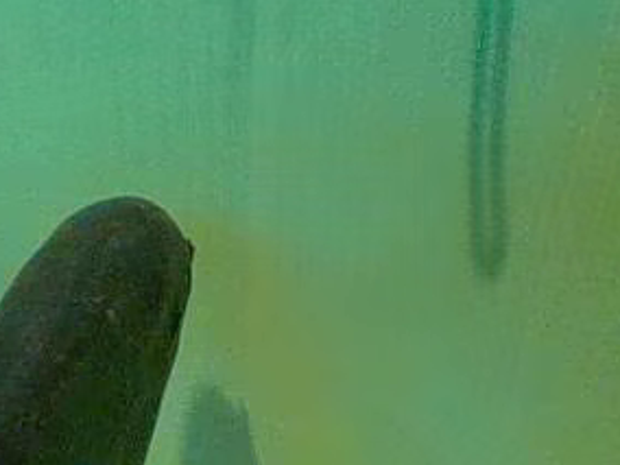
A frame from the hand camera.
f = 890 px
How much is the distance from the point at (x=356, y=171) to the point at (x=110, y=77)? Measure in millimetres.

33 millimetres.

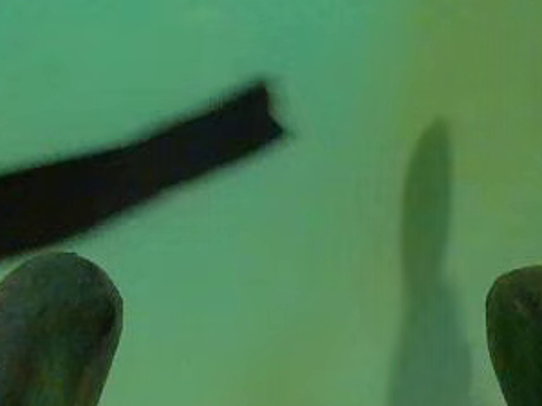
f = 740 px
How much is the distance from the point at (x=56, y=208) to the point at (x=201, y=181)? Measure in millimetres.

31 millimetres.

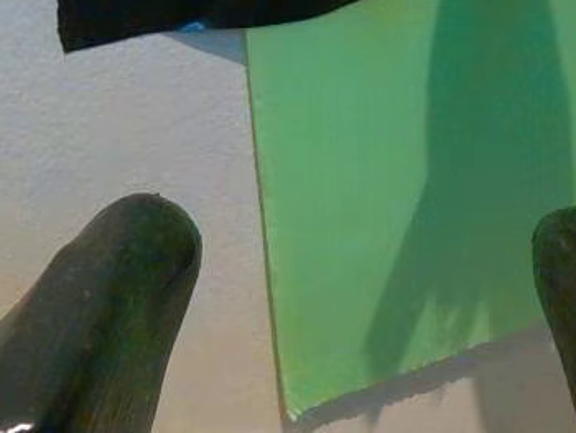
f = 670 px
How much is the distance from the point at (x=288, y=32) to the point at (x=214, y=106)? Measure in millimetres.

32 millimetres.

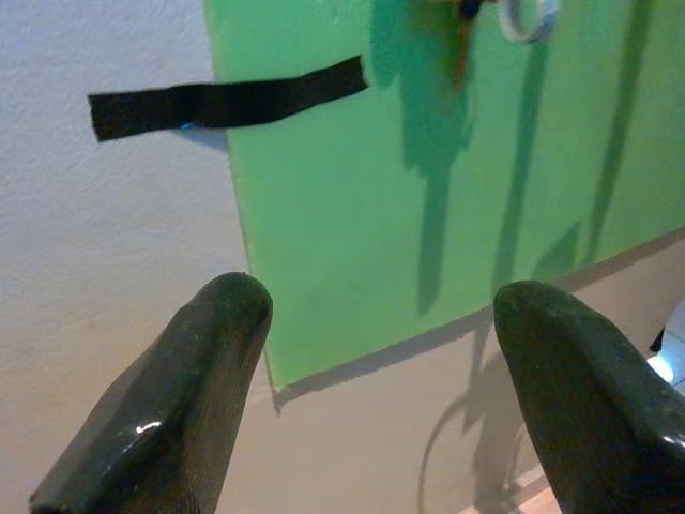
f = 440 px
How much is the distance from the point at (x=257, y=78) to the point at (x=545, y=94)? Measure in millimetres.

166 millimetres.

